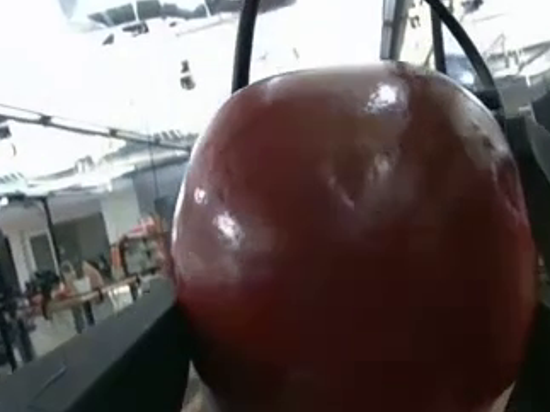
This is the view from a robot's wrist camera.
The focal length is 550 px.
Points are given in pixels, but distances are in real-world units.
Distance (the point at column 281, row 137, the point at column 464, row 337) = 4.1 cm
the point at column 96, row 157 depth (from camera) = 507.5 cm
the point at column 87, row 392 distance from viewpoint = 6.5 cm
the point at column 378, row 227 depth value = 8.1 cm
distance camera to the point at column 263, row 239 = 8.4 cm
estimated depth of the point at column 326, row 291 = 8.2 cm
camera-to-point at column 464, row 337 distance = 8.2 cm
